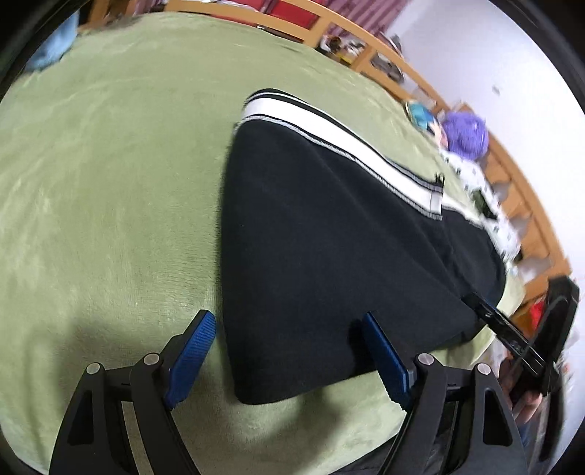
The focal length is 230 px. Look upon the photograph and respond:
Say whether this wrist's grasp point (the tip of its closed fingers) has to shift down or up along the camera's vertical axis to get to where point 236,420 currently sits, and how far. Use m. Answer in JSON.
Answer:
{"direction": "down", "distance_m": 0.054}

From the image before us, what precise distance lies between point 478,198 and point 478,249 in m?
0.736

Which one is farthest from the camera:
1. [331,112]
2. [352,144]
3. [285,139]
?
[331,112]

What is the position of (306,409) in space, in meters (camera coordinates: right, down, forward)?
(0.011, 0.095, 0.114)

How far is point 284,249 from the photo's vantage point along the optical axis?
13.5 centimetres

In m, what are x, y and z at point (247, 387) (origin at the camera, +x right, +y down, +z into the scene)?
(-0.021, 0.067, 0.098)

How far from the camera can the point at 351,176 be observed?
197mm

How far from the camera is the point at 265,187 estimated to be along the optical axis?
0.150 metres

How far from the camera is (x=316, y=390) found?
123 millimetres

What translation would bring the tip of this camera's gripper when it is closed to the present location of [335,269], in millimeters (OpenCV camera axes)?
(31, -25, 17)

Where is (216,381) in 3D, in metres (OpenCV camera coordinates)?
(-0.038, 0.067, 0.101)

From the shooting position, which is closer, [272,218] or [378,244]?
[272,218]

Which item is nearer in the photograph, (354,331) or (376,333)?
(376,333)

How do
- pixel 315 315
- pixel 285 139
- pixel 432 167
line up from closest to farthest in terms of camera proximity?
pixel 315 315 < pixel 285 139 < pixel 432 167

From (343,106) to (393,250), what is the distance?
398mm

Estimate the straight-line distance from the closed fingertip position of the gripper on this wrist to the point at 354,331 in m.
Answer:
0.043

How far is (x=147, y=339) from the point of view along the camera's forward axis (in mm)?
93

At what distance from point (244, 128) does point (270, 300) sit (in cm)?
14.8

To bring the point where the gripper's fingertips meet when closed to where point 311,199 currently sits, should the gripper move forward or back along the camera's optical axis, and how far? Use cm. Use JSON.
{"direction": "forward", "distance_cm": 3.3}

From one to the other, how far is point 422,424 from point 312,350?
7.8cm

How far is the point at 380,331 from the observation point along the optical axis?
9.5cm

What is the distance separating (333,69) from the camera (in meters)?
0.648

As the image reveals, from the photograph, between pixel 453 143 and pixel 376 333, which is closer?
pixel 376 333

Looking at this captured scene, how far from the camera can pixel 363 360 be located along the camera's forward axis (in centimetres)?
12.1

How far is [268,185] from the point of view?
15.2 cm

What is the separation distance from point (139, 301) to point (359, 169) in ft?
0.697

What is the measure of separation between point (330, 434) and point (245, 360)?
0.272 ft
